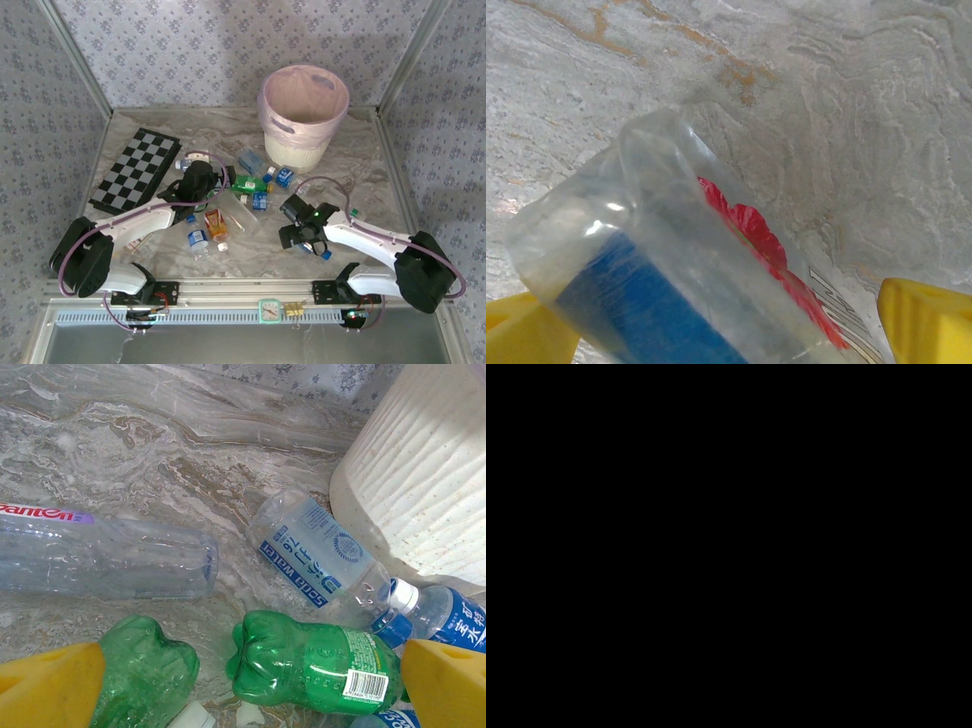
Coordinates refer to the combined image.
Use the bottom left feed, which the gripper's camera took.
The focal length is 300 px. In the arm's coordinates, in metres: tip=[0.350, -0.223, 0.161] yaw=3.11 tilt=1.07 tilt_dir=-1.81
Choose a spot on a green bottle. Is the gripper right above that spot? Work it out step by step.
Green bottle: pixel (315, 664)
Going straight down, the gripper lands at: (193, 694)
Error right in the picture ≈ 0.073 m
Error up in the picture ≈ 0.020 m
Picture right, in the arm's axes = (cos(yaw), sin(yaw)) = (cos(3.11), sin(3.11)) = (-1.000, 0.032)
Picture up, in the arm's axes = (-sin(yaw), cos(yaw)) = (-0.032, -1.000)
Move = error right × picture right + error up × picture up = 0.073 × (-1.000, 0.032) + 0.020 × (-0.032, -1.000) = (-0.074, -0.018) m
Target = tip + move = (0.350, -0.223) + (-0.074, -0.018) = (0.276, -0.241) m
Distance to move = √((-0.074)² + (-0.018)²) = 0.076 m
Lined up (within 0.02 m)? 0.076 ≥ 0.02, so no
